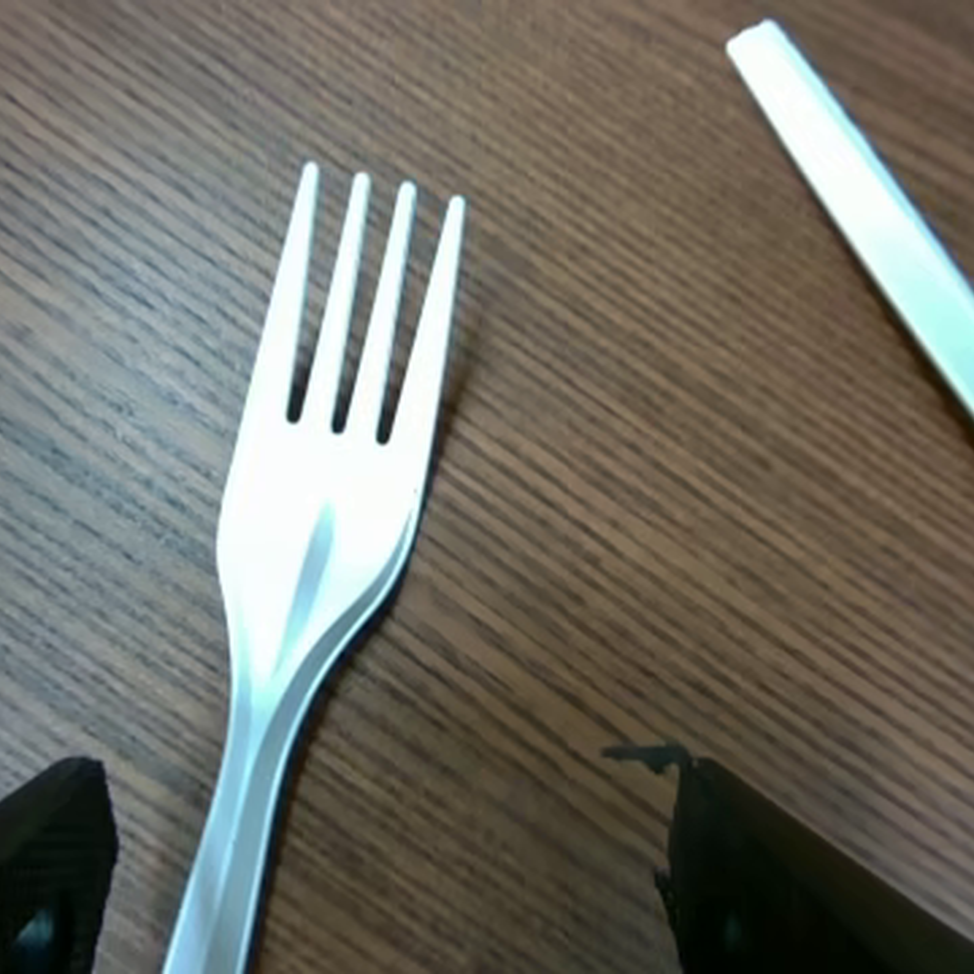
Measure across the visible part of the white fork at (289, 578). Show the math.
Physical size ≈ 2.3 cm
Edges: (217, 562), (383, 599)
Size in pixels = √((383 − 217)² + (599 − 562)²) = 170 px
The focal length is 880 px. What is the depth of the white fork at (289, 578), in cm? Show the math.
Distance from the camera = focal length × physical size ÷ size in pixels = 880 × 2.3 ÷ 170 = 11.9 cm
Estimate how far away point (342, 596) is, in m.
0.120
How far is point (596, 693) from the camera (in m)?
0.121
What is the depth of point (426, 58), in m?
0.133
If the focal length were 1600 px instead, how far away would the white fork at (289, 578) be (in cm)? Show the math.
Distance from the camera = focal length × physical size ÷ size in pixels = 1600 × 2.3 ÷ 170 = 21.6 cm
